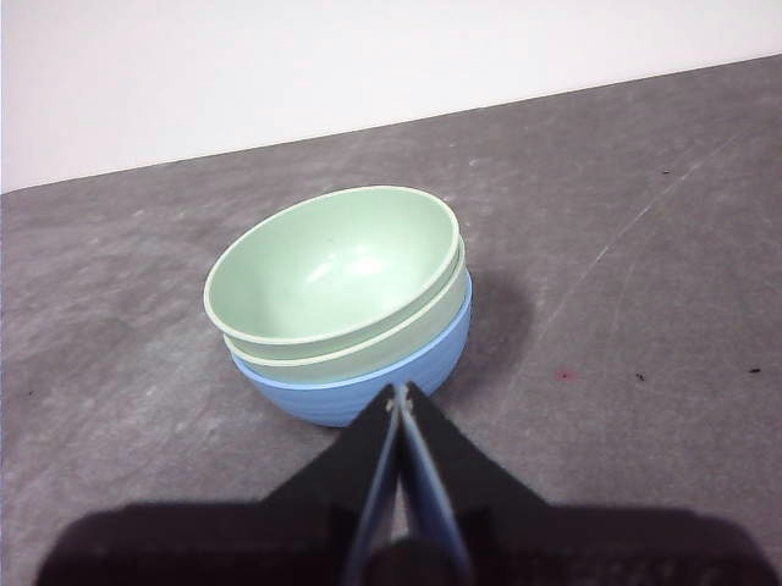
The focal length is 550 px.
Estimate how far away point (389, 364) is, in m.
0.252
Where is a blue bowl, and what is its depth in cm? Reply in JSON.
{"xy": [332, 403], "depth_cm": 25.8}
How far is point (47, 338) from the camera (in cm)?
46.8
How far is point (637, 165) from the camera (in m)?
0.485
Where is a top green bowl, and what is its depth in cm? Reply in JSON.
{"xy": [348, 261], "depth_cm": 36.8}
